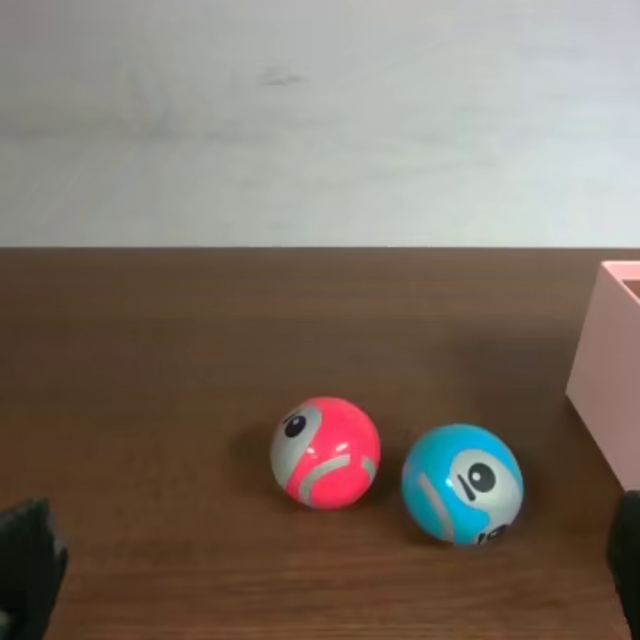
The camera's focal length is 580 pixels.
Please check if the red ball at (324, 452)'s width goes beyond 2cm.
A) Yes
B) No
A) Yes
How much distance lies between the red ball at (324, 452) and the blue ball at (463, 484), point to point?
A) 13.3cm
B) 6.7cm
B) 6.7cm
The red ball at (324, 452) is how far from the camera?
A) 174.9cm
B) 28.2cm
C) 95.2cm
D) 51.8cm
B) 28.2cm
